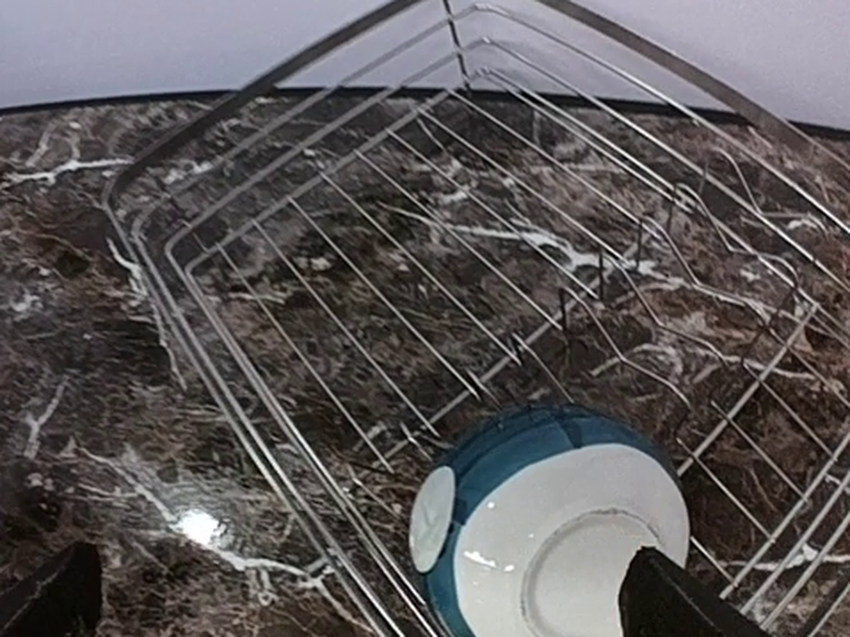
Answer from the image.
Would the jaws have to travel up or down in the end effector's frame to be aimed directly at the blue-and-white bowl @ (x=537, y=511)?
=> down
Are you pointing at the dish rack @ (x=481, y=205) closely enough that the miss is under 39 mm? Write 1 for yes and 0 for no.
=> 0
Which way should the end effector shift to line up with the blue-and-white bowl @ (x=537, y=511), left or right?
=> right
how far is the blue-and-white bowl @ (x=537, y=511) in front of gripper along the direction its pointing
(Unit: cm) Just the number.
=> 7.4
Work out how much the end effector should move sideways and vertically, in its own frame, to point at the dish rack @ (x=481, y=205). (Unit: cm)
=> right: 8.2, then down: 4.3
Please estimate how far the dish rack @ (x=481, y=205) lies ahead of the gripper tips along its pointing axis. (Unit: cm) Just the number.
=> 33.5
